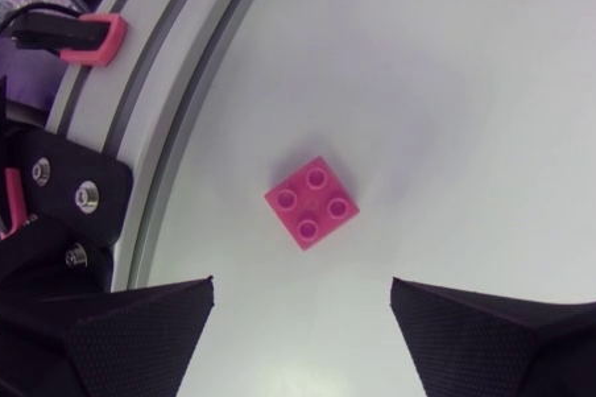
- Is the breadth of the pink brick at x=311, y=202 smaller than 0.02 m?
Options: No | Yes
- No
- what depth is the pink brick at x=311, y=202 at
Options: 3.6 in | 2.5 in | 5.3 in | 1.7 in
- 5.3 in
